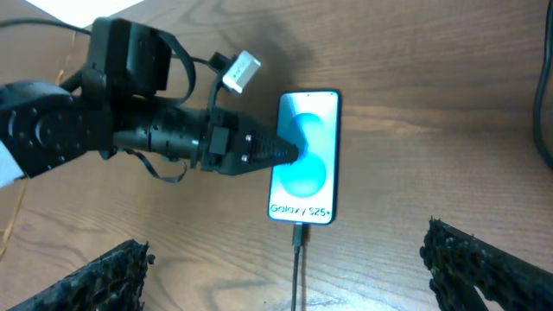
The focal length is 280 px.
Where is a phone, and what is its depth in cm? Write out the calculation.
Pixel: (304, 180)
Opposite edges: (301, 221), (308, 91)
Apparent size = √((308 - 301)² + (221 - 91)²) = 130 px
Physical size ≈ 16.1 cm
Distance from the camera = focal length · physical size / apparent size = 280 · 16.1 / 130 = 34.7 cm
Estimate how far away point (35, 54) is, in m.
0.782
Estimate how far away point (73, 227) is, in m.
0.583
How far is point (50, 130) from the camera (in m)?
0.210
